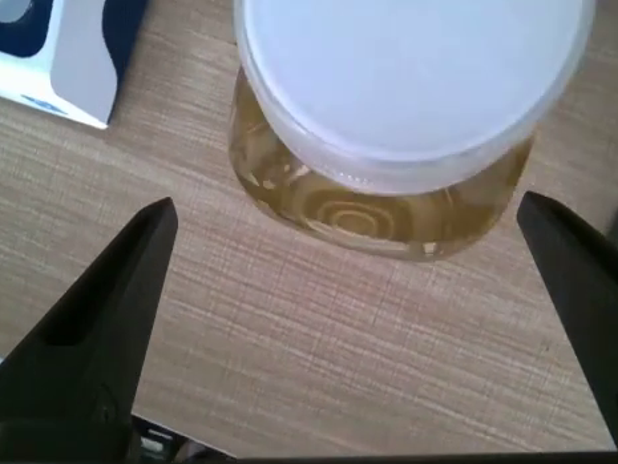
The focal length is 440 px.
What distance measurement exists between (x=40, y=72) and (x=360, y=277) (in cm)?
17.0

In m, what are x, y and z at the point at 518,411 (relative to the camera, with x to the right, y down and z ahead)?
(0.104, 0.089, 0.215)

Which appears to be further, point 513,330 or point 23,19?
point 513,330

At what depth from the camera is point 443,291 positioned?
218mm

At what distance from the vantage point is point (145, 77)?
234 mm

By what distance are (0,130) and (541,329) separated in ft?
1.013

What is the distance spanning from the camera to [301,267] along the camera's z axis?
0.226 metres

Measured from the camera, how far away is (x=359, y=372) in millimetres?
223

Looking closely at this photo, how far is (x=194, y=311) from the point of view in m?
0.232

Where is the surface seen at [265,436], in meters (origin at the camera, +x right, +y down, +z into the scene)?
(-0.023, 0.108, 0.228)

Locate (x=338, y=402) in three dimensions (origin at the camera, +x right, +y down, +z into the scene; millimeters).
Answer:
(15, 88, 224)

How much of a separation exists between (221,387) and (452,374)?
120mm

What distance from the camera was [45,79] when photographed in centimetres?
18.1

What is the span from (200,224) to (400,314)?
11.5cm

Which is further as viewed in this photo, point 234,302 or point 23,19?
point 234,302

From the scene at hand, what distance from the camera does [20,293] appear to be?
24.3 centimetres

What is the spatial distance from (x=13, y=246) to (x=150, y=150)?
0.096 meters

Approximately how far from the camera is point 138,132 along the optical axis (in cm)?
23.5

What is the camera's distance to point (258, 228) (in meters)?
0.228

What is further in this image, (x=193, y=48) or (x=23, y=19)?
(x=193, y=48)

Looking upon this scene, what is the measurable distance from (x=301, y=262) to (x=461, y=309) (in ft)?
0.276
